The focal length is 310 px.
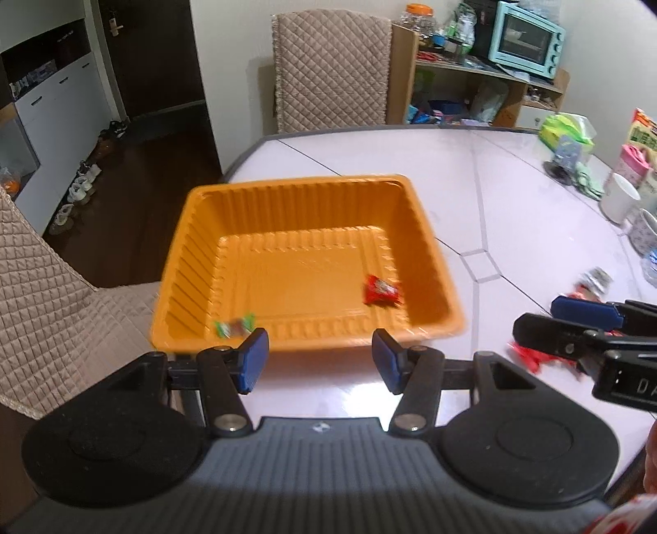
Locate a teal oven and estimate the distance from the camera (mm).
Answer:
(528, 41), 865 mm

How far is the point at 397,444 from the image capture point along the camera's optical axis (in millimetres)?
53

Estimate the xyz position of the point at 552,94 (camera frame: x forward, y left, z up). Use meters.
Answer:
(1.025, -1.155, 0.825)

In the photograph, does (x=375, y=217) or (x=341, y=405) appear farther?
(x=375, y=217)

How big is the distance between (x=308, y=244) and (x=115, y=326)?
1.998 feet

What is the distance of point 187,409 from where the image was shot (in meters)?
0.255

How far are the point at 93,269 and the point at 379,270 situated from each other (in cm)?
156.4

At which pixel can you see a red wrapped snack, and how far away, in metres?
(381, 291), 0.320 metres

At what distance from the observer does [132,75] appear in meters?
2.065

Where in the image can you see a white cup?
(620,197)

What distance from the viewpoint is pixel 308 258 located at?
1.215ft

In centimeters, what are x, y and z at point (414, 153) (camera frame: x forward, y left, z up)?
(53.3, -17.8, 20.1)

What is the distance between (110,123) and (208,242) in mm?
2841

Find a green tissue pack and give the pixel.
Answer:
[567,132]

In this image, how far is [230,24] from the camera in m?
0.933

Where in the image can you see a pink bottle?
[632, 164]

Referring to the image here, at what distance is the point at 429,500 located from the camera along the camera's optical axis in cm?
3.7

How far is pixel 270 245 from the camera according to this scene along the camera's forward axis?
384 mm

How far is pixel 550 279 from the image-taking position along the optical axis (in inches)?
13.76

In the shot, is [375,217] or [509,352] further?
[375,217]

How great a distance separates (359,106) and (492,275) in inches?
38.41

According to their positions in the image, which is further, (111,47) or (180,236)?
(111,47)

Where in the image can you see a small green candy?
[234, 327]
